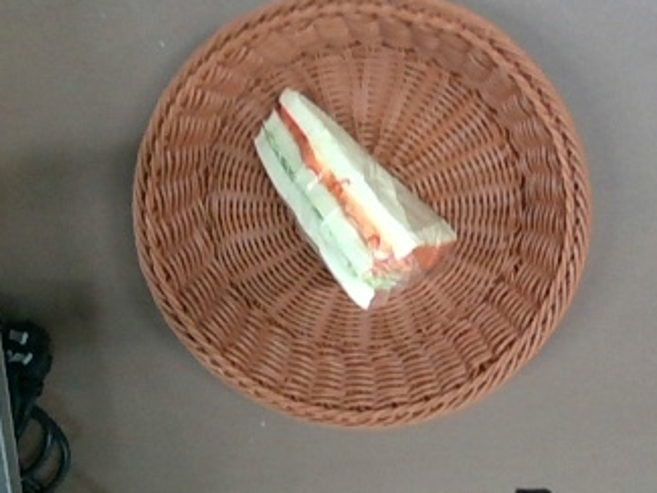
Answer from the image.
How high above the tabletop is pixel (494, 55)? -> 5.6 centimetres
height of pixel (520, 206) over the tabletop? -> 1.5 centimetres
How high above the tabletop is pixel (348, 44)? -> 1.5 centimetres
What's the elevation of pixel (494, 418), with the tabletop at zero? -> 0.0 centimetres
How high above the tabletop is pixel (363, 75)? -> 1.5 centimetres
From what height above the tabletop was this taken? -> 54.2 centimetres
